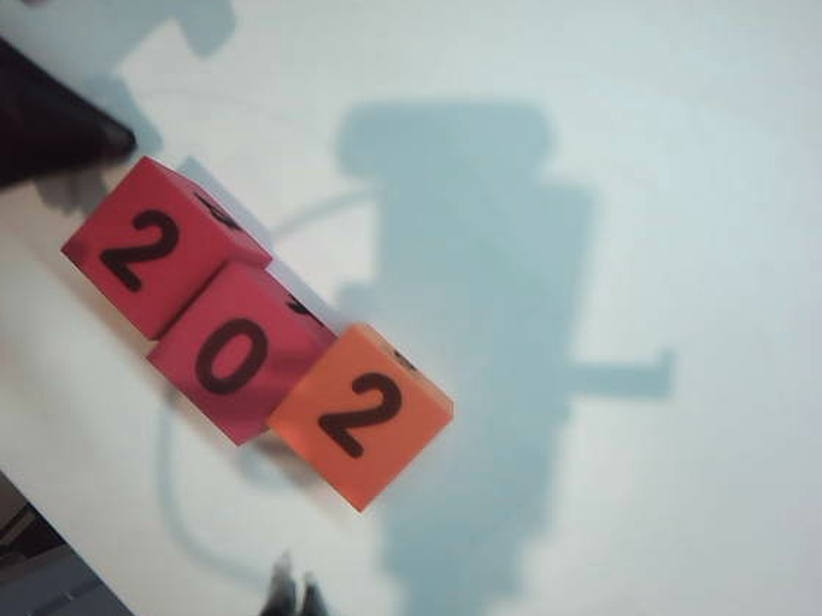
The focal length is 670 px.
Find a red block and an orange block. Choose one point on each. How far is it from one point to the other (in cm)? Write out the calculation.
Red block: pixel (157, 239), depth ≈ 25.3 cm
Orange block: pixel (363, 412), depth ≈ 24.3 cm
Offset across the image ≈ 10.1 cm
Depth offset = 25.3 − 24.3 = 1.0 cm
Straight-line distance = √(offset across the image² + depth offset²) = √(10.1² + 1.0²) = 10.1 cm
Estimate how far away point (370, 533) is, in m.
0.295
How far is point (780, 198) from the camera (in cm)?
27.0
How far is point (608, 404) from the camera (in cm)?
28.0
